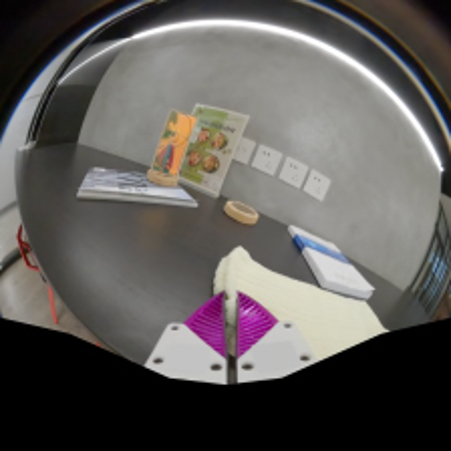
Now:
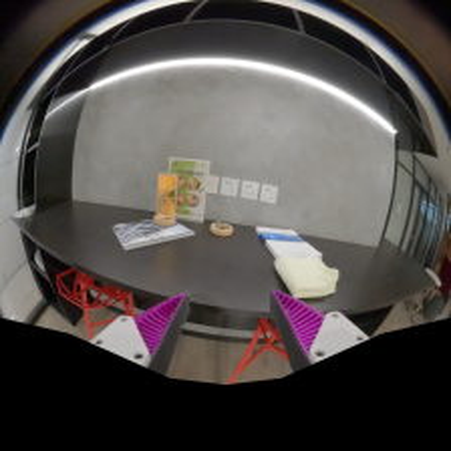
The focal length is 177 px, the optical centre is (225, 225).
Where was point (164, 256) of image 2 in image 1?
[124, 221]
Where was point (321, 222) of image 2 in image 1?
[366, 244]
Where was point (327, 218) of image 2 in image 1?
[373, 241]
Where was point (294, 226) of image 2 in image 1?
[336, 240]
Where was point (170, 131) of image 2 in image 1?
[205, 78]
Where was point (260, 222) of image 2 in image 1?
[295, 221]
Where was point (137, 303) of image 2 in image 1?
hidden
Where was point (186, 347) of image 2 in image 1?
hidden
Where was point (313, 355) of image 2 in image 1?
on the gripper
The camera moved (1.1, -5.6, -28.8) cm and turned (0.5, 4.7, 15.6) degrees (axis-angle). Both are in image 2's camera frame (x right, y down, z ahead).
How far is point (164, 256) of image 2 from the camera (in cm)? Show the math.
Match in image 1: (124, 221)
Lens distortion: too large to triangulate
Estimated depth ≈ 53.6 cm
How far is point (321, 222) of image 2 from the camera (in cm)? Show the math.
Match in image 1: (366, 244)
Lens distortion: too large to triangulate
Estimated depth ≈ 91.3 cm
